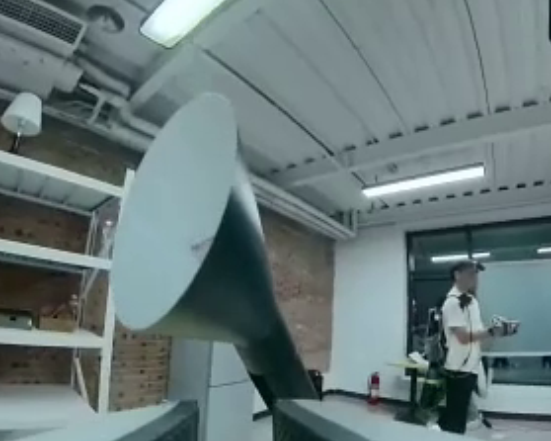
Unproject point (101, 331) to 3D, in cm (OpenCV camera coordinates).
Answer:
(-126.1, 79.5, 183.3)

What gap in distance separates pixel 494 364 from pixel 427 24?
4.095 m

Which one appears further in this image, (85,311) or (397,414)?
(397,414)

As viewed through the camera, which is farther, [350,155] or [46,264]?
[350,155]

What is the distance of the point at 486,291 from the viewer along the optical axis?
3.804m

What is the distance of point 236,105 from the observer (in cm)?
244.2

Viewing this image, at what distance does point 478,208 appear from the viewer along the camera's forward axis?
387.9 centimetres

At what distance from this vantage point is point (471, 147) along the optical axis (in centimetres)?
281.3

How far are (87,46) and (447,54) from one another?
2.390 m

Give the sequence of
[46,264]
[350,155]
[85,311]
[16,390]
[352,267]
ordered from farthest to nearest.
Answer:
[352,267], [350,155], [85,311], [46,264], [16,390]

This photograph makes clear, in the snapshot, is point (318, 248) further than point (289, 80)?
Yes

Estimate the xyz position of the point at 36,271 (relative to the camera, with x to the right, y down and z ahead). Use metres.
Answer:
(-1.550, 0.299, 1.542)

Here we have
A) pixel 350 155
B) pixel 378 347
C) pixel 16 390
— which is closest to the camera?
pixel 16 390

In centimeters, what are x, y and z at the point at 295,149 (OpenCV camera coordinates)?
(21.1, -73.9, 311.5)

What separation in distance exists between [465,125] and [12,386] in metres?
3.865

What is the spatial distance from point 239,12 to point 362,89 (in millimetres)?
1163

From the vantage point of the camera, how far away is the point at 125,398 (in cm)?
187.8

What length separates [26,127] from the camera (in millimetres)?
1221

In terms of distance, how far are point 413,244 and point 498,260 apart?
50.17 inches

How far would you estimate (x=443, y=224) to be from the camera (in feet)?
14.155

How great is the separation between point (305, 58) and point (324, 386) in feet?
14.644

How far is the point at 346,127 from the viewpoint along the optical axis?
2.704 meters

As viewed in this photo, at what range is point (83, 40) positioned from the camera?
1.638 metres
